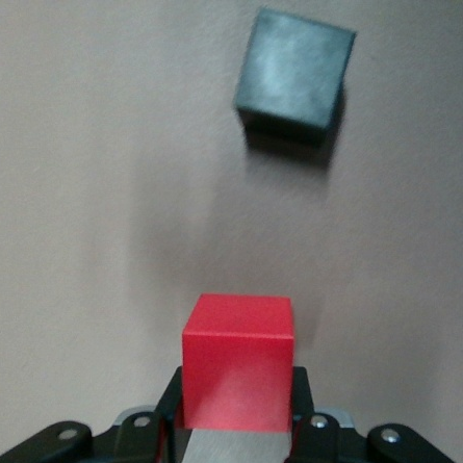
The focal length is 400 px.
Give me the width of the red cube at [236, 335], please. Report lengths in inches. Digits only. 1.4
